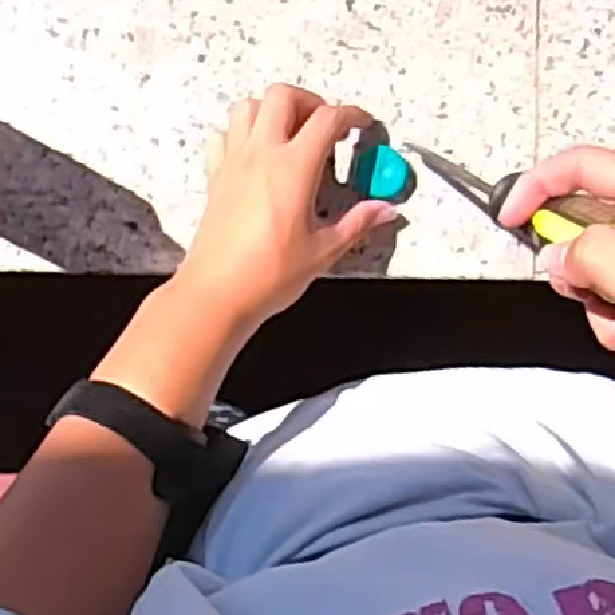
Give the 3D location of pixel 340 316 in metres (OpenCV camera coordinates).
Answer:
(0.027, 0.006, 0.716)

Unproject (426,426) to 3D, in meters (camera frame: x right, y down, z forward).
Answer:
(0.061, 0.060, 0.474)

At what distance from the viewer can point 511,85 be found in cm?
56.3

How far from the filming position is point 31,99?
21.92 inches

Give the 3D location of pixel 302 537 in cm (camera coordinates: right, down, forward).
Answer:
(-0.2, 10.3, 42.0)

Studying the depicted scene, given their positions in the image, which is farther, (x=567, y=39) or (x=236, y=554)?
(x=567, y=39)

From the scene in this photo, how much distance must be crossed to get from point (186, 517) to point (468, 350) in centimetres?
31.1

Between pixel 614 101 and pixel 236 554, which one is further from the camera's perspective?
pixel 614 101

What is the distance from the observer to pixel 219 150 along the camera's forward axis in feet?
1.747

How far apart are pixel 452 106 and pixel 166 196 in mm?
184

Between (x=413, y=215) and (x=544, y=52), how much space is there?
0.130m

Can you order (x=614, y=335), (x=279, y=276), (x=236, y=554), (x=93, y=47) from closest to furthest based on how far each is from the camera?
(x=614, y=335) → (x=236, y=554) → (x=279, y=276) → (x=93, y=47)

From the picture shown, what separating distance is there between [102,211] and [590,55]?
315 millimetres

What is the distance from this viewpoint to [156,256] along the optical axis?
56.2 cm

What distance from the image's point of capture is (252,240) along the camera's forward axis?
48.7cm

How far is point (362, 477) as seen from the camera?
43.3 centimetres

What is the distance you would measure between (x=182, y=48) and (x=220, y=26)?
27mm

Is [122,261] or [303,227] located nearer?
[303,227]

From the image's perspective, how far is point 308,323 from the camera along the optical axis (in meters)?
0.717

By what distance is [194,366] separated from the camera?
0.455 m

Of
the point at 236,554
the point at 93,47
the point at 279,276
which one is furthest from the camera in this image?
the point at 93,47

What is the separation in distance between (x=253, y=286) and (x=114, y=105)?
16.3 cm

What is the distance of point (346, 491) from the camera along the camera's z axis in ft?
1.413
